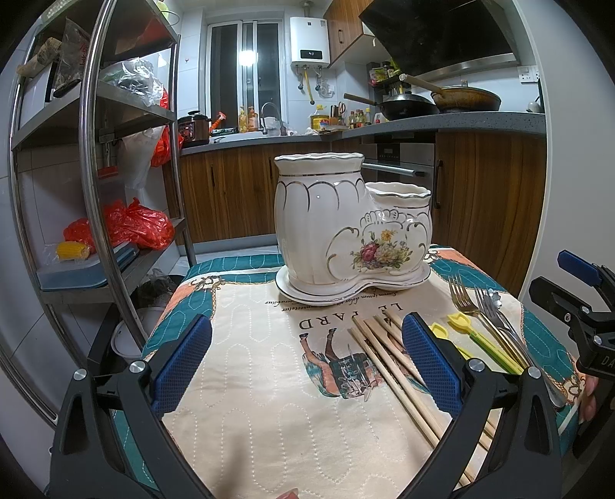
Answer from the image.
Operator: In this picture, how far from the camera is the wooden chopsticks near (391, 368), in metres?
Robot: 0.160 metres
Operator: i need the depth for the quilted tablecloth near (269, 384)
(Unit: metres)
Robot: 0.157 metres
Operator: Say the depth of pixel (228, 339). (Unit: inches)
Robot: 7.9 inches
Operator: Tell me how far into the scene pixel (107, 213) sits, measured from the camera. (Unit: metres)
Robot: 0.482 metres
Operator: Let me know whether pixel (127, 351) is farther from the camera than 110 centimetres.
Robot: no
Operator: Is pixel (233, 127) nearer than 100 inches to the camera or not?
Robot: yes
